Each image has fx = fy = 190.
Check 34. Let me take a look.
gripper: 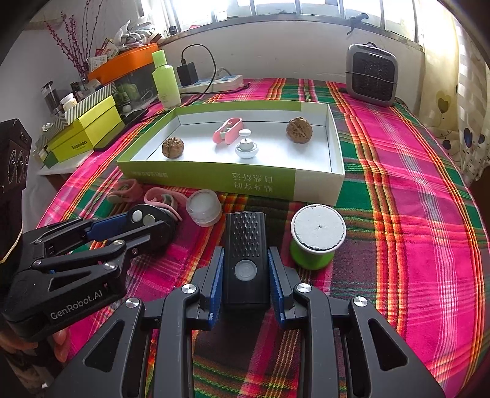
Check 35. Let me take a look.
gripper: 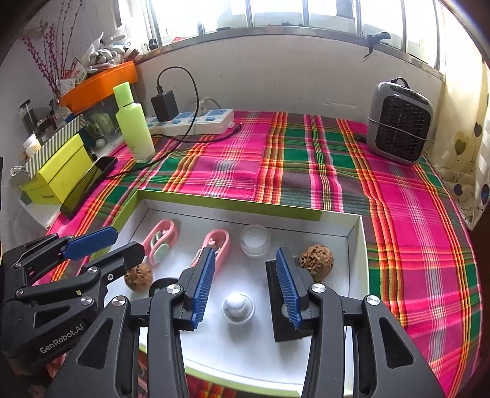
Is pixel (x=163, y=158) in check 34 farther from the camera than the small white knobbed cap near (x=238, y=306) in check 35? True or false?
true
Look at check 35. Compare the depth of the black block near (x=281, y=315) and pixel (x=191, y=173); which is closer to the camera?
the black block near (x=281, y=315)
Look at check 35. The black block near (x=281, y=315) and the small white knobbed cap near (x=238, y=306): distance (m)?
approx. 0.031 m
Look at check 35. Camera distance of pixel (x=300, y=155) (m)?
approx. 0.271 m
